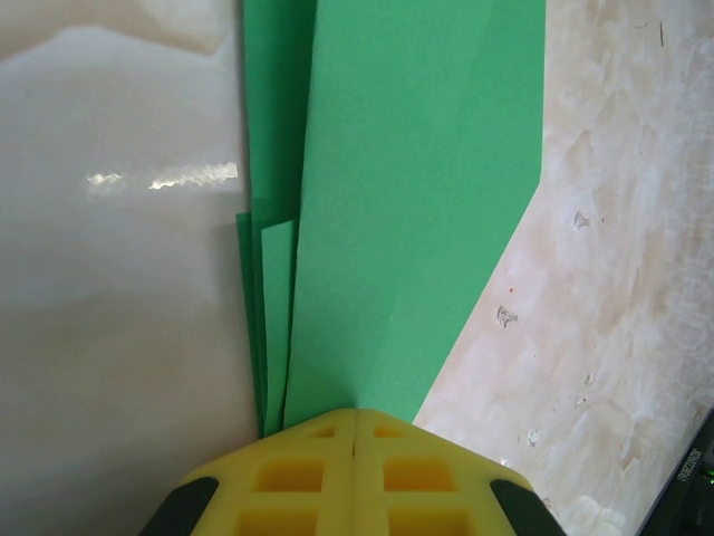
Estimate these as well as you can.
my fingertips and the green paper @ (279, 237): how far apart in inches?
Something like 1.8 inches.
